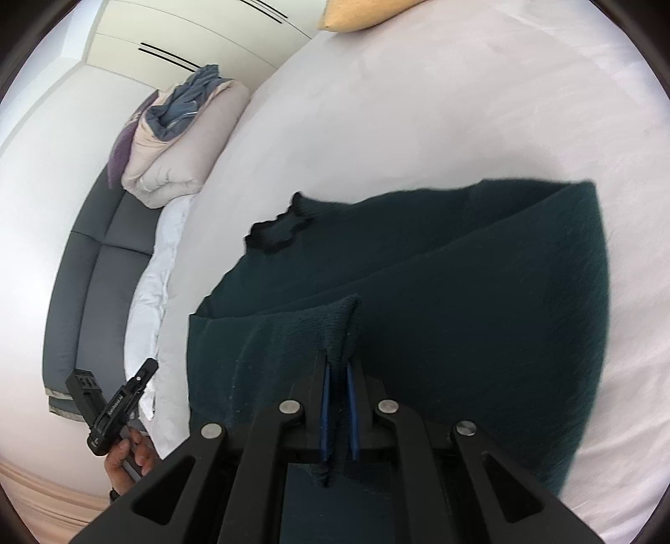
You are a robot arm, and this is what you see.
I need the actual distance from the spot at (377, 116) to the spot at (510, 348), not the on-screen one.
[A] 21.3 centimeters
[B] 3.2 centimeters
[C] 11.3 centimeters
[D] 6.0 centimeters
[A] 21.3 centimeters
What's the length of the vector from the spot at (270, 123) to the spot at (349, 366)?
[A] 54.7 centimeters
[B] 38.1 centimeters
[C] 26.5 centimeters
[D] 18.5 centimeters
[A] 54.7 centimeters
Which is the more distant of the spot at (139, 327) and the spot at (510, 348)?
[A] the spot at (139, 327)
[B] the spot at (510, 348)
[A] the spot at (139, 327)
Hey, which is nearer the camera, the spot at (118, 319) or the spot at (377, 116)?
[A] the spot at (118, 319)
[B] the spot at (377, 116)
[B] the spot at (377, 116)
Checking: how far is the spot at (396, 104) from my camera right now?
[A] 38.6 centimeters
[B] 3.8 centimeters
[C] 8.2 centimeters
[D] 17.8 centimeters
[D] 17.8 centimeters
Determine the additional camera distance of the spot at (270, 123) over the spot at (349, 366).
[A] 93.6 centimeters
[B] 21.3 centimeters
[C] 57.2 centimeters
[D] 34.9 centimeters
[D] 34.9 centimeters
